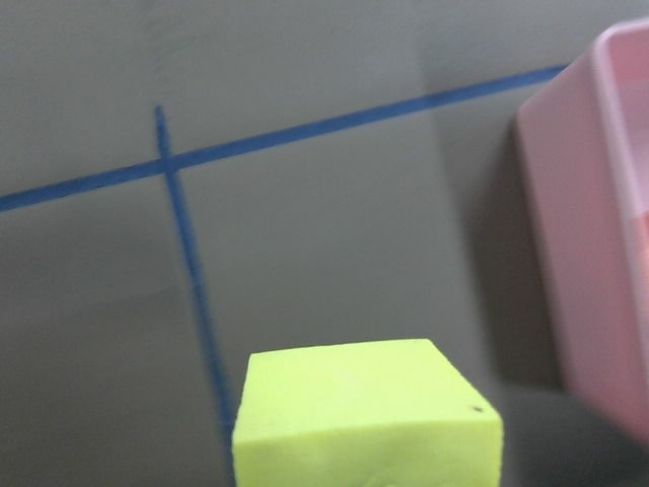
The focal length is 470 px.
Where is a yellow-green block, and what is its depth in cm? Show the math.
Pixel: (375, 413)
Edges: (238, 412), (496, 412)
Size in the image = 496 − 238 = 258 px
True size ≈ 6.2 cm
Depth = focal length × true size / size in the image = 470 × 6.2 / 258 = 11.3 cm
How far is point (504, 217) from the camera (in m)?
0.381
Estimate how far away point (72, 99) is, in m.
0.339
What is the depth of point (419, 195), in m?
0.372
